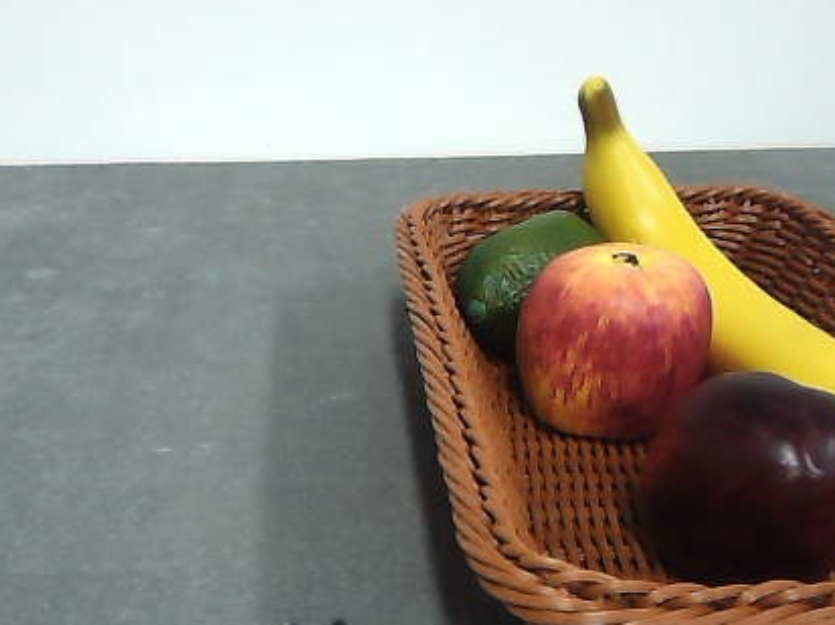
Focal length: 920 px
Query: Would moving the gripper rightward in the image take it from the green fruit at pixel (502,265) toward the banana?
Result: yes
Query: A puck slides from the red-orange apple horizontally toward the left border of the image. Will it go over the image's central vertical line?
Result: yes
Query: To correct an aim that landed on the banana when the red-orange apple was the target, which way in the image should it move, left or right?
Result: left
